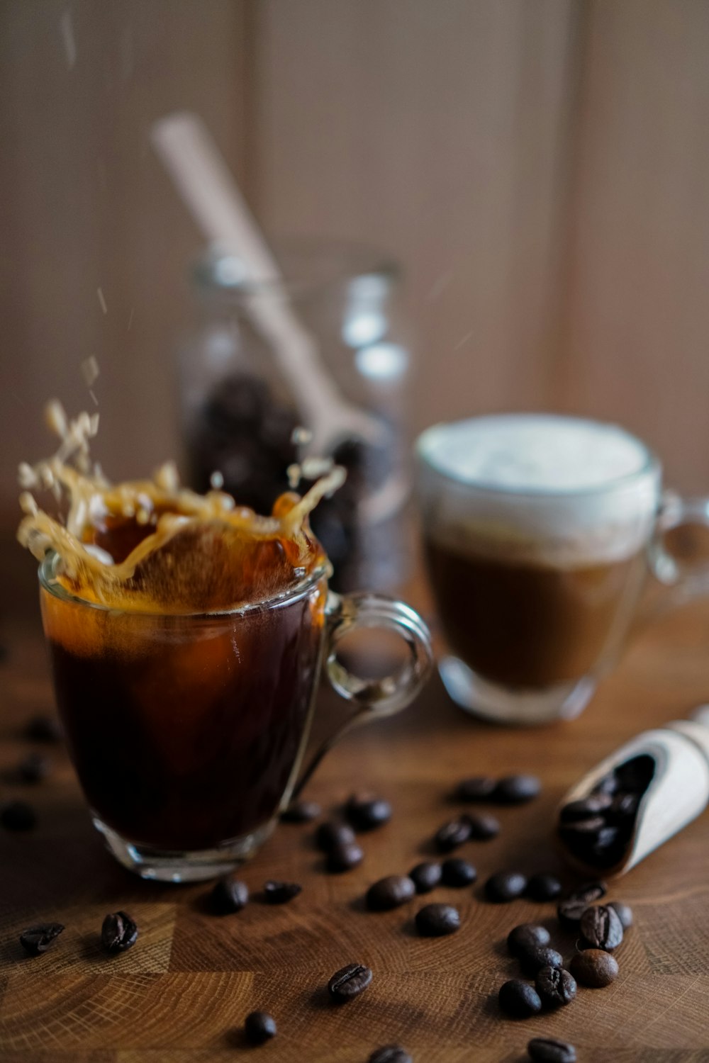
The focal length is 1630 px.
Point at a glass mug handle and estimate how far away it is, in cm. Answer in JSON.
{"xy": [371, 689], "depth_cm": 46.4}
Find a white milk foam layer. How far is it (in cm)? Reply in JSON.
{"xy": [537, 488], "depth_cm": 51.5}
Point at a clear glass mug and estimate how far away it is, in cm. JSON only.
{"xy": [208, 712], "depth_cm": 42.7}
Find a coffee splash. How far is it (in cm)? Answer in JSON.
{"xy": [162, 533], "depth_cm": 43.3}
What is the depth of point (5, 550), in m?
0.676
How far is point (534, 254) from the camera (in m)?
0.770
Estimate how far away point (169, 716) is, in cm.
42.5
